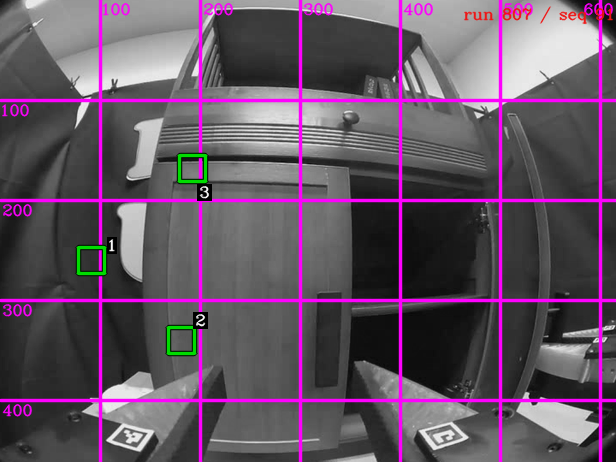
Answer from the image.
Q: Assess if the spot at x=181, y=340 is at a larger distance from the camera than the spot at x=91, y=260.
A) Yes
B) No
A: B) No
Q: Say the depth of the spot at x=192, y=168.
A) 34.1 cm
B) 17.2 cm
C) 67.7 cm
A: A) 34.1 cm
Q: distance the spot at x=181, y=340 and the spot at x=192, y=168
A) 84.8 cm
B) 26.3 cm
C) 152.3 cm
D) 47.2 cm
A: B) 26.3 cm
